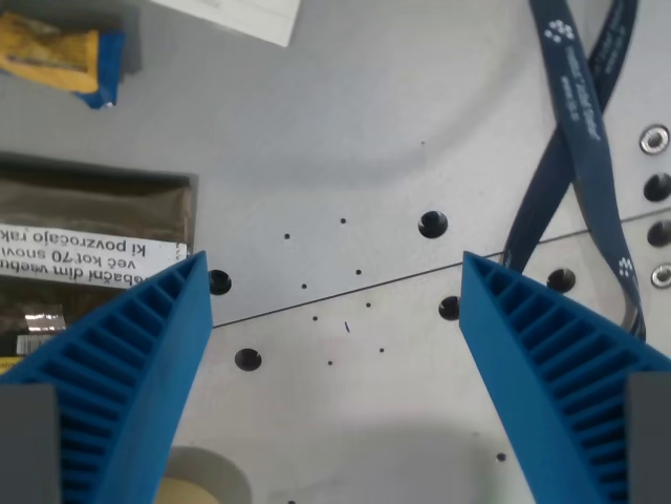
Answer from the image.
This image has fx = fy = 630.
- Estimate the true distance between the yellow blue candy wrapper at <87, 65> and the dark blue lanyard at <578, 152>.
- 26.6 cm.
